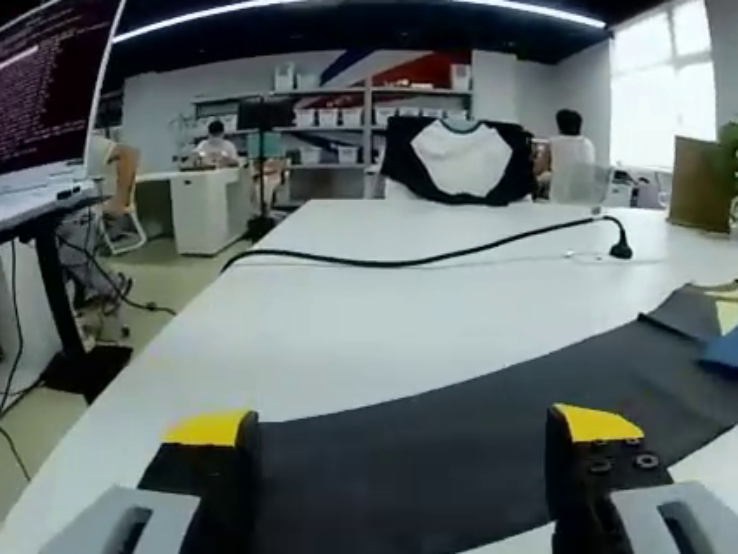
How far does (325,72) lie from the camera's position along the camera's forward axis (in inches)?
186.19

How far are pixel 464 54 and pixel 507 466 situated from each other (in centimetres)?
557.3

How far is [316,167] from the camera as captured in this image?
4.787m

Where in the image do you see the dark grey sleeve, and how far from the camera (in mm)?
(464, 438), 160 mm

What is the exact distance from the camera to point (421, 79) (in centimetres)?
461.5

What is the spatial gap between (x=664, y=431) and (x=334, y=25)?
5306mm

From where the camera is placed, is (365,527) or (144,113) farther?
(144,113)

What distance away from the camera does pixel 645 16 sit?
2192 millimetres

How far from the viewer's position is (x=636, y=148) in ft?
9.590

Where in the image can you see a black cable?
(417, 263)

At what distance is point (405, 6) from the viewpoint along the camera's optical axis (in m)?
3.466

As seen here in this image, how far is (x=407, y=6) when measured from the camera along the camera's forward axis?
346.2 centimetres

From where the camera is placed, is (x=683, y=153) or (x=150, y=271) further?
(x=150, y=271)

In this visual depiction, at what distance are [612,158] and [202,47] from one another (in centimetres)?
595.2

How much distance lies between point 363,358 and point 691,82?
364.0cm

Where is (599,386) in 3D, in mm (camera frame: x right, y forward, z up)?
(137, 182, -70)

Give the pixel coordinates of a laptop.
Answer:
(30, 91)

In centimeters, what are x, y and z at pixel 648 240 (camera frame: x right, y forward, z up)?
(53.0, 54.6, 6.1)

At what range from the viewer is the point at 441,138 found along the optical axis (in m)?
1.045

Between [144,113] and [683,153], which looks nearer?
[683,153]
